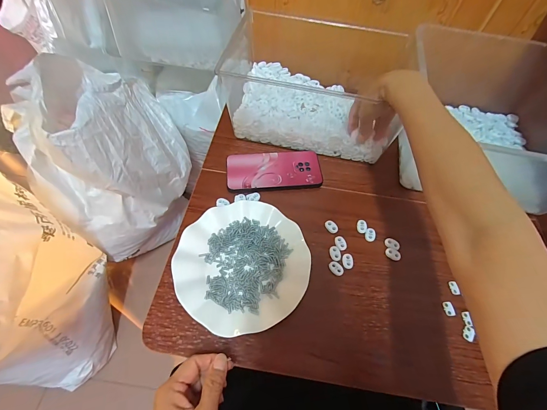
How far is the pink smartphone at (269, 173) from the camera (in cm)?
49.1
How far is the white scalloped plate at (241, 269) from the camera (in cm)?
40.0
